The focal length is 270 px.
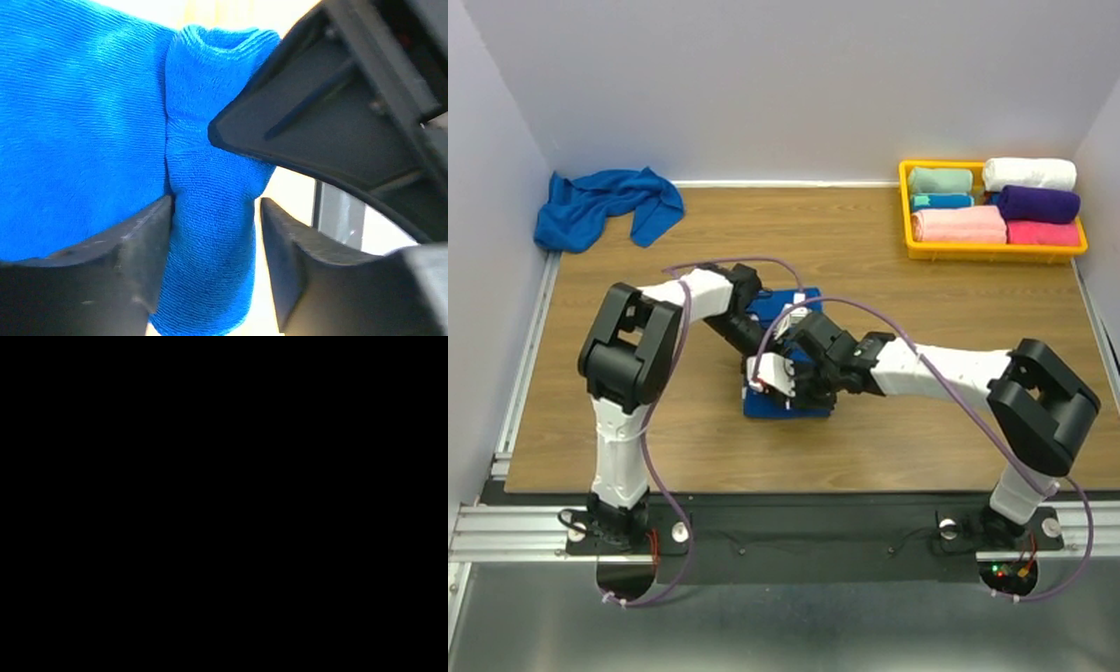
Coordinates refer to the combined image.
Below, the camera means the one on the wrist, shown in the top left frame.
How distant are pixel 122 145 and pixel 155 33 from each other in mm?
58

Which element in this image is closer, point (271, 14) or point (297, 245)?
point (297, 245)

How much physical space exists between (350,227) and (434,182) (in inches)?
11.45

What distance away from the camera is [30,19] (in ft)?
0.337

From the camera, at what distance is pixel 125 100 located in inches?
5.12

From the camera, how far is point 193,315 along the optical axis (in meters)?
0.126

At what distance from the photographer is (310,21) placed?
89 millimetres

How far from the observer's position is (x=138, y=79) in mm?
132

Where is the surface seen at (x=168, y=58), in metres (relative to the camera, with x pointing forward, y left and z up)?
(0.132, 0.028, 0.055)

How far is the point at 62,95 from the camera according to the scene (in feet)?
0.370

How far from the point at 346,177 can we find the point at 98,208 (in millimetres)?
107

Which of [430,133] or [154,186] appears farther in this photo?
[154,186]

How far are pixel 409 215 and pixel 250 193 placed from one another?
65mm

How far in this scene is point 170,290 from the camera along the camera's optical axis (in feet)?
0.423

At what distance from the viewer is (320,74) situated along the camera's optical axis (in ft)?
0.317

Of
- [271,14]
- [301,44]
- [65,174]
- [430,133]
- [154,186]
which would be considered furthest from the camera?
[271,14]

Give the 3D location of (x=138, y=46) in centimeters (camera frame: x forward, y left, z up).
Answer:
(13.0, 4.2, 6.0)

